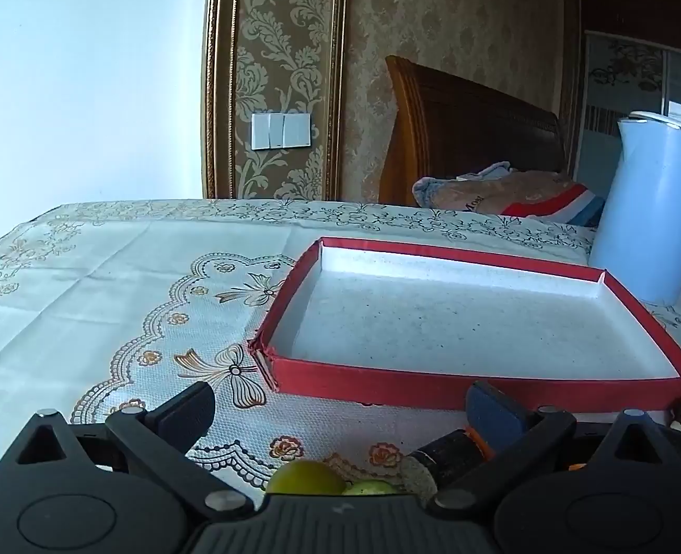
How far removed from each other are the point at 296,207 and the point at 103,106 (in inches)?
20.61

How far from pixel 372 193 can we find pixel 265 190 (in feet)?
1.50

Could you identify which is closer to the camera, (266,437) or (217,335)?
(266,437)

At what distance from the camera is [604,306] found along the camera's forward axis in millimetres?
346

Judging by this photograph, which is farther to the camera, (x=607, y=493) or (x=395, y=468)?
(x=395, y=468)

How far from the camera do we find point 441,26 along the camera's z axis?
4.169 feet

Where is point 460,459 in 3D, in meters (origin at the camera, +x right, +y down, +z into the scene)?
(0.054, 0.082, 0.157)

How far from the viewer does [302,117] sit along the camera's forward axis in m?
0.97

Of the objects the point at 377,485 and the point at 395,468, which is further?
the point at 395,468

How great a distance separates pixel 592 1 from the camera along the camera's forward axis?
231.3cm

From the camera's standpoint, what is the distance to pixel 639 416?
0.241 feet

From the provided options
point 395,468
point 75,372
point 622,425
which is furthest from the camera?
point 75,372

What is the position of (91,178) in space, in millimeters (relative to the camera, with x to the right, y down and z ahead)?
(-552, -223, 723)

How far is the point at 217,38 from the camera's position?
0.73 metres

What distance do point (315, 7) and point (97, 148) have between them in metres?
0.65

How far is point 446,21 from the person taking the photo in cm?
127.6

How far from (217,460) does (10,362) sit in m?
0.21

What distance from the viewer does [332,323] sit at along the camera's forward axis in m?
0.31

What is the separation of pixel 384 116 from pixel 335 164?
30.1cm

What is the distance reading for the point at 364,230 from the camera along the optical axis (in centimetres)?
51.2

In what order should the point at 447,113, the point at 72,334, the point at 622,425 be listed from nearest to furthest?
the point at 622,425 < the point at 72,334 < the point at 447,113

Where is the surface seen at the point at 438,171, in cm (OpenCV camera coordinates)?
(33.1, -35.9, 127.4)

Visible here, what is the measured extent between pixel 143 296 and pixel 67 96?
63.3cm
